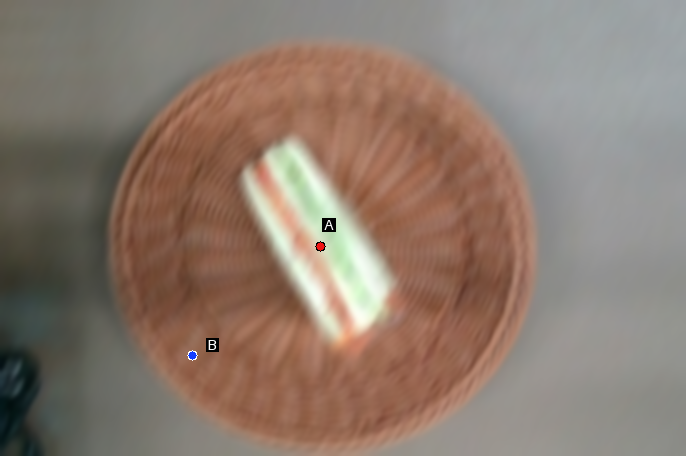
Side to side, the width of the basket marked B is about twenty-nine centimetres.
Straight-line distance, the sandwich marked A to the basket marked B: sixteen centimetres.
